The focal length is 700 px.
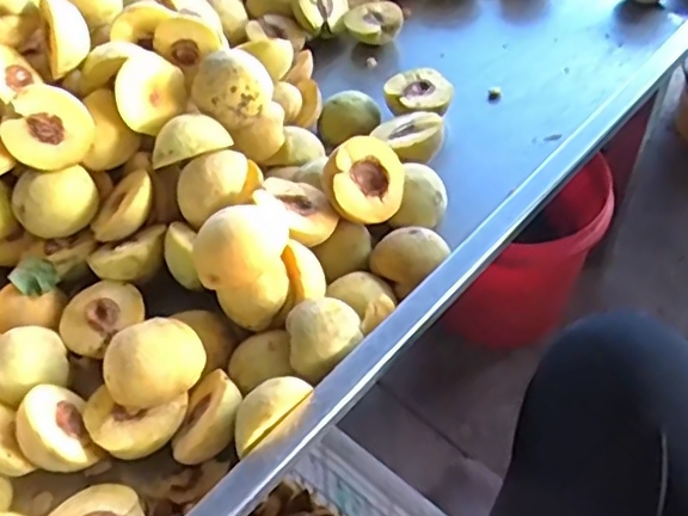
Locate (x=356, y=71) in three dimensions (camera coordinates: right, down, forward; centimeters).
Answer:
(1.5, -21.6, 80.8)

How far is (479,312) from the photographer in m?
0.95

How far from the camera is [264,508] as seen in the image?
29.57 inches

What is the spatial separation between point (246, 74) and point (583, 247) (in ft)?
1.68

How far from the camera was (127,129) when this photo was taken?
1.913 feet

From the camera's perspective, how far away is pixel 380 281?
1.803 ft

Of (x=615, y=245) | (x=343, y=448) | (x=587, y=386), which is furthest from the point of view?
(x=615, y=245)

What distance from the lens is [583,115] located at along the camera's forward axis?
685 millimetres

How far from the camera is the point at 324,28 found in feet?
2.66

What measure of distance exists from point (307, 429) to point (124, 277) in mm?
209

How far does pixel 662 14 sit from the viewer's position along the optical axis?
0.85m

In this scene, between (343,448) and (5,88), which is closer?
(5,88)

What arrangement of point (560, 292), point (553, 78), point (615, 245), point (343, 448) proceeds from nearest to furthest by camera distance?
point (343, 448) < point (553, 78) < point (560, 292) < point (615, 245)

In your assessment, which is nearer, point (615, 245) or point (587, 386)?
point (587, 386)

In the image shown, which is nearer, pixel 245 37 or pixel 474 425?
pixel 245 37

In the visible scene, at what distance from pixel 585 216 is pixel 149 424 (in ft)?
2.34

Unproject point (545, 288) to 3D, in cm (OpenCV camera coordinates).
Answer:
(26.8, 4.1, 93.0)

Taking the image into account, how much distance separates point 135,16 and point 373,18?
291mm

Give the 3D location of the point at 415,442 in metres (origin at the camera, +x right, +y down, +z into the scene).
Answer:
(0.095, 0.247, 0.936)

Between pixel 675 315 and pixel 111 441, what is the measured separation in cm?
89.8

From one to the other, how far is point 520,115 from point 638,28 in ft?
0.73

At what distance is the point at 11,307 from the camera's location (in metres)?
0.54

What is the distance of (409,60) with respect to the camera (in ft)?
2.62
